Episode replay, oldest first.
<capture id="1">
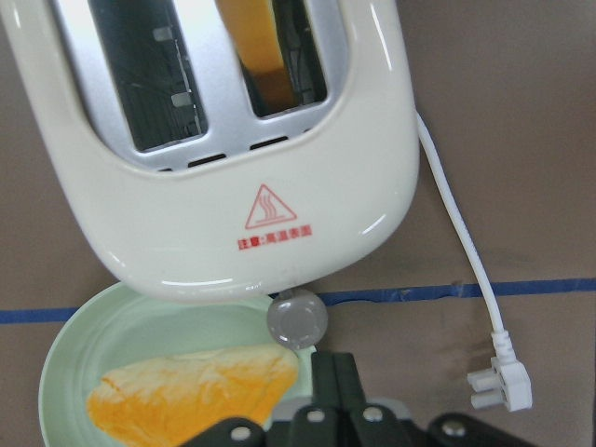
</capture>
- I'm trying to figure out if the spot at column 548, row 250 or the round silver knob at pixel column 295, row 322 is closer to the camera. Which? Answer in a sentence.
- Of the two, the spot at column 548, row 250 and the round silver knob at pixel column 295, row 322, the one nearest the camera is the round silver knob at pixel column 295, row 322.
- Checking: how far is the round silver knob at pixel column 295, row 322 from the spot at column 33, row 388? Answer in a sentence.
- The straight-line distance between the round silver knob at pixel column 295, row 322 and the spot at column 33, row 388 is 0.256 meters.
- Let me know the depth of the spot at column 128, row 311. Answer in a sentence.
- From where the picture was taken, the spot at column 128, row 311 is about 0.298 meters away.
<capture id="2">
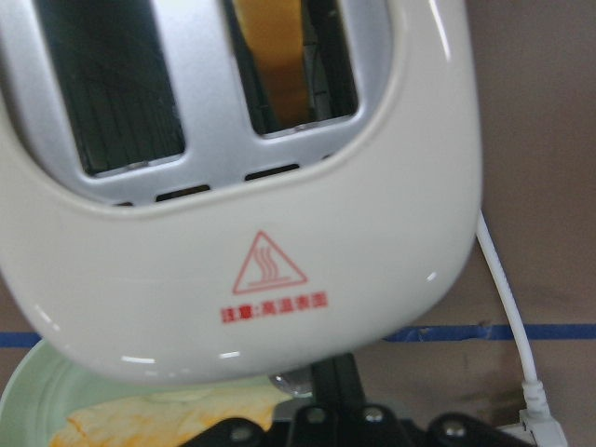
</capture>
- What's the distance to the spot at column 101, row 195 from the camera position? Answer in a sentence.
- From the viewpoint of this photo, the spot at column 101, row 195 is 0.104 meters away.
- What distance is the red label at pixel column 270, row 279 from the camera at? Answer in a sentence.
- Along the camera's viewing axis, the red label at pixel column 270, row 279 is 0.102 meters out.
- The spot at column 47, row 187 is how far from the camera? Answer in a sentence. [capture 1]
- The spot at column 47, row 187 appears at a camera distance of 0.299 meters.
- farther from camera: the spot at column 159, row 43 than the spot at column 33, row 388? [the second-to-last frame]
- no
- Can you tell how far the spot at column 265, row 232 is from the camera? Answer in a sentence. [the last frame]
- The camera sees the spot at column 265, row 232 at a depth of 0.101 meters.
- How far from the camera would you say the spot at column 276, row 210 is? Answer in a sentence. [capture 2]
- The spot at column 276, row 210 lies at roughly 0.101 meters from the camera.
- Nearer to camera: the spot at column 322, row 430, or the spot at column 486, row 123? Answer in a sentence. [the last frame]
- Between the spot at column 486, row 123 and the spot at column 322, row 430, the nearer to the camera turns out to be the spot at column 322, row 430.
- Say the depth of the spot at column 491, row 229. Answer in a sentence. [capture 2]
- From the lens, the spot at column 491, row 229 is about 0.260 meters away.
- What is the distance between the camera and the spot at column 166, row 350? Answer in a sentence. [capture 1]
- From the lens, the spot at column 166, row 350 is about 0.304 meters away.
